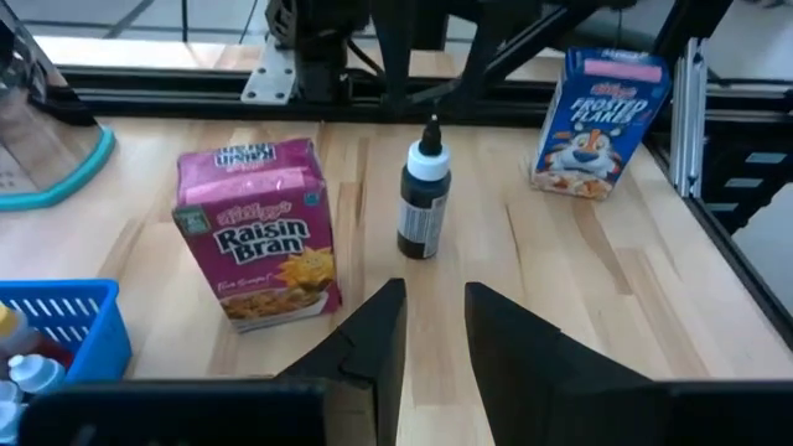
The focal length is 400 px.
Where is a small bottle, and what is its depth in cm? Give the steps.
Location: (425, 171)
Edges: (402, 185), (449, 189)
Apparent span = √((449 - 402)² + (189 - 185)²) = 47 px
Actual span ≈ 3.2 cm
Distance from the camera = focal length · actual span / apparent span = 400 · 3.2 / 47 = 27.2 cm
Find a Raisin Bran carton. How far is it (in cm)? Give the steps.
Location: (252, 212)
Edges: (189, 247), (330, 222)
Apparent span = √((330 - 189)² + (247 - 222)²) = 143 px
Actual span ≈ 7.1 cm
Distance from the camera = focal length · actual span / apparent span = 400 · 7.1 / 143 = 19.9 cm
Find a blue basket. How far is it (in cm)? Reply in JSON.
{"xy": [70, 309], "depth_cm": 23.3}
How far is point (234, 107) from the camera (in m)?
0.420
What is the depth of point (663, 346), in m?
0.283
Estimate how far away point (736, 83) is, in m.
0.524
